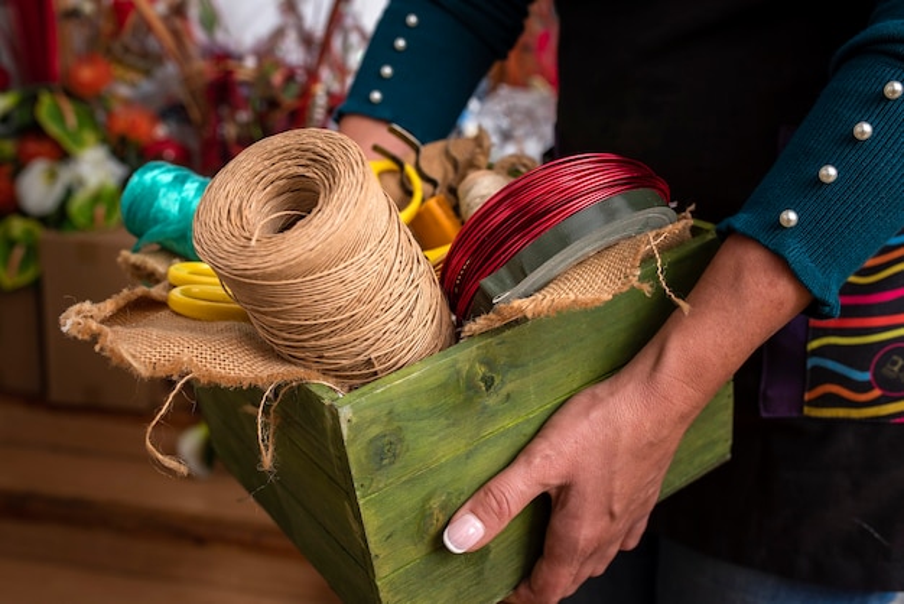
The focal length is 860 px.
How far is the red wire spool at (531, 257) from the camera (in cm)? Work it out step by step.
Opposite edges: (441, 288), (659, 176)
True size across the view ≈ 18.3 cm
Size in the image = sqrt((659 - 441)^2 + (288 - 176)^2) = 245 px
Distance from the camera = focal length * true size / size in the image = 860 * 18.3 / 245 = 64.2 cm
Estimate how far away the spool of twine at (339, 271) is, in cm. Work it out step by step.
Opposite edges: (244, 149), (388, 373)
True size across the view ≈ 17.4 cm
Size in the image = sqrt((388 - 244)^2 + (373 - 149)^2) = 266 px
Distance from the camera = focal length * true size / size in the image = 860 * 17.4 / 266 = 56.3 cm
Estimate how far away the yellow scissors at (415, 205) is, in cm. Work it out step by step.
Opposite edges: (375, 160), (441, 262)
True size across the view ≈ 10.7 cm
Size in the image = sqrt((441 - 375)^2 + (262 - 160)^2) = 121 px
Distance from the camera = focal length * true size / size in the image = 860 * 10.7 / 121 = 76.0 cm
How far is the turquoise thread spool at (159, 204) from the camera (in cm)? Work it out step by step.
Opposite edges: (154, 160), (141, 249)
True size across the view ≈ 8.0 cm
Size in the image = sqrt((154 - 141)^2 + (249 - 160)^2) = 90 px
Distance from the camera = focal length * true size / size in the image = 860 * 8.0 / 90 = 76.4 cm
